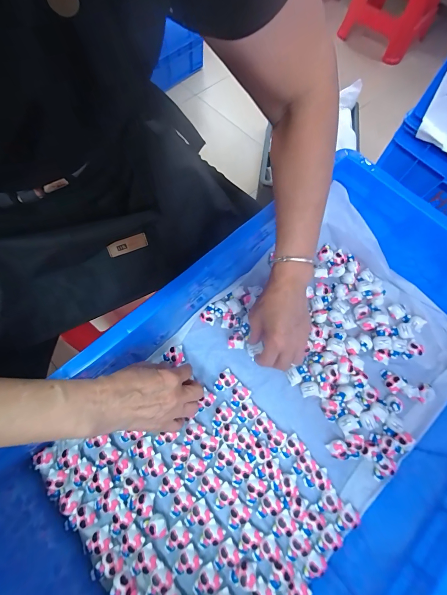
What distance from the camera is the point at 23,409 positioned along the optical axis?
227 millimetres

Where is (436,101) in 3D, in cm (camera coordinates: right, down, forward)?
(37.6, -34.6, 48.3)

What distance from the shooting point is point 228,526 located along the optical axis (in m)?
0.355

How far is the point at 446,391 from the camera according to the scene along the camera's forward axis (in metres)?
0.418

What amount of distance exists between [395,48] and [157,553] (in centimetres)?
242.2

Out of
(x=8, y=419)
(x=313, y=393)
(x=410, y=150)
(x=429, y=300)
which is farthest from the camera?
(x=410, y=150)

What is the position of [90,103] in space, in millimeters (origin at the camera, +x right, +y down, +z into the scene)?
(-97, -142, 200)

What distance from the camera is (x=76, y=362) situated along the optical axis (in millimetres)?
290

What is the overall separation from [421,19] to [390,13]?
20.9 cm

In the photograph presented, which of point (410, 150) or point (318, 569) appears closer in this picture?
point (318, 569)

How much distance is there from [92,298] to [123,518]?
290 mm

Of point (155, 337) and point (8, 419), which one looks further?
point (155, 337)

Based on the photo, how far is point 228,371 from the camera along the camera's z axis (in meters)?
0.421

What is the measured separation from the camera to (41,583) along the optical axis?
0.990 ft

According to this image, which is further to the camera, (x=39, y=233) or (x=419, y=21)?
(x=419, y=21)

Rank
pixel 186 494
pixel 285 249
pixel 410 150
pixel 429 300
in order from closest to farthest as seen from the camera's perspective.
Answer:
pixel 285 249 → pixel 186 494 → pixel 429 300 → pixel 410 150

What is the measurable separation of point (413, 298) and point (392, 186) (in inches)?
7.78

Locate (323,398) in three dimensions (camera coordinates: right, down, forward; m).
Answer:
(0.152, 0.153, 0.415)

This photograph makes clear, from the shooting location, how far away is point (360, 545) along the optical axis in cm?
34.3

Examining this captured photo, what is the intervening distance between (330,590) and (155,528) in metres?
0.223

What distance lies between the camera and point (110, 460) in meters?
0.365

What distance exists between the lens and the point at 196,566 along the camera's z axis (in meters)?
0.331

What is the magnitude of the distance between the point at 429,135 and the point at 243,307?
1.561 ft
